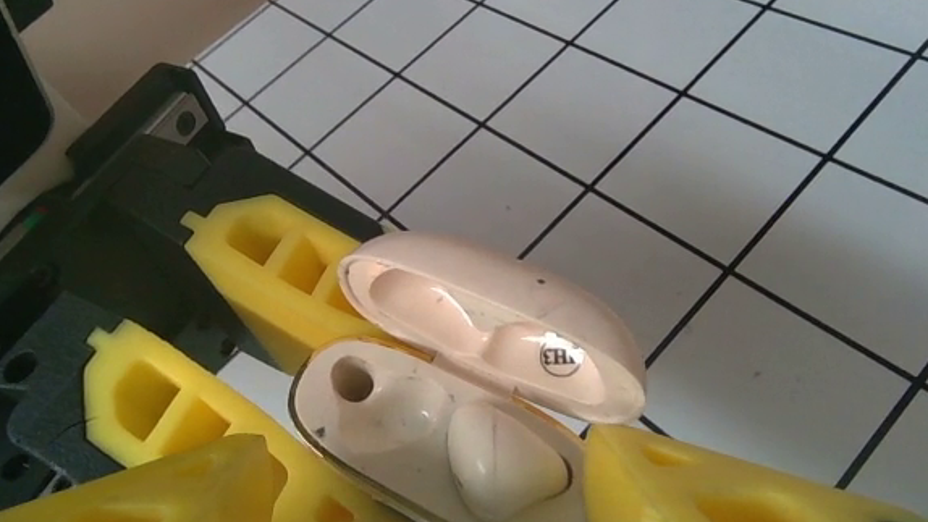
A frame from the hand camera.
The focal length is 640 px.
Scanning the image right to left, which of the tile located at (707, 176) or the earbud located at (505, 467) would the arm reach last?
the earbud

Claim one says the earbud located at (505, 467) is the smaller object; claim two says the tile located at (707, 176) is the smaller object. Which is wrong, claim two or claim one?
claim two

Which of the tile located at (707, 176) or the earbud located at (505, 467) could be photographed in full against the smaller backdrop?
the earbud

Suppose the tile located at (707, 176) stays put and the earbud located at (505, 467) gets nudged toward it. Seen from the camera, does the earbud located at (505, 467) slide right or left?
right

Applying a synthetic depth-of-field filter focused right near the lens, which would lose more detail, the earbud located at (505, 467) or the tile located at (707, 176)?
the tile

